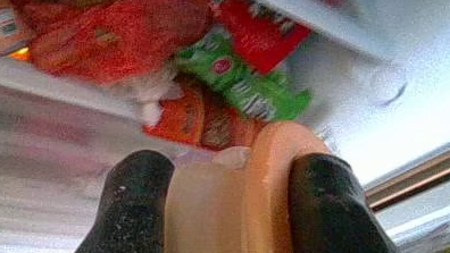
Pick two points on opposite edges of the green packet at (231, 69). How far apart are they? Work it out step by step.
Physical size ≈ 14.8 cm
Opposite edges: (195, 44), (297, 116)
Size in pixels = √((297 - 195)² + (116 - 44)²) = 125 px
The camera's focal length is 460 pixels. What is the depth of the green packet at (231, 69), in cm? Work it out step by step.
Depth = focal length × physical size / size in pixels = 460 × 14.8 / 125 = 54.5 cm
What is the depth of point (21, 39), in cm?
44.4
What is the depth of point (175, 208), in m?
0.087
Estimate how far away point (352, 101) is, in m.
0.556
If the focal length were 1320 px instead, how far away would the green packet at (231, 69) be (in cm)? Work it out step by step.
Depth = focal length × physical size / size in pixels = 1320 × 14.8 / 125 = 156.3 cm
